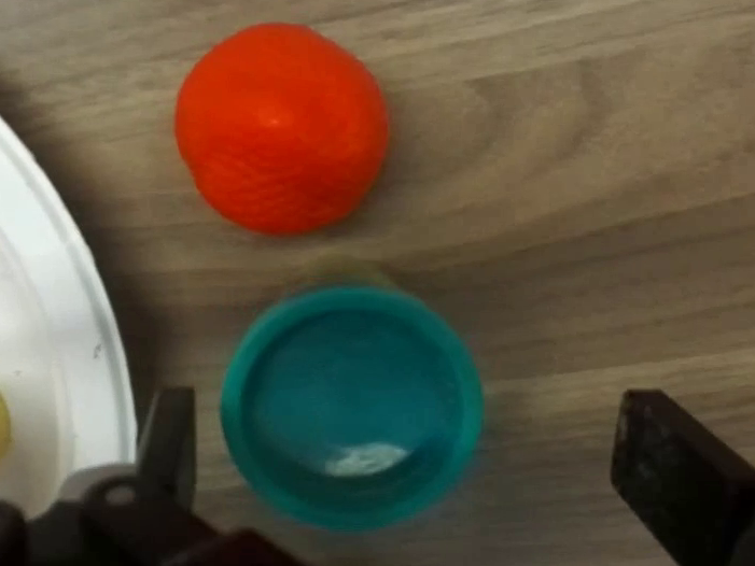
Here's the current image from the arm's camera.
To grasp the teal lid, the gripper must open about 5 centimetres.
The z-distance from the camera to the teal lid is 16 centimetres.
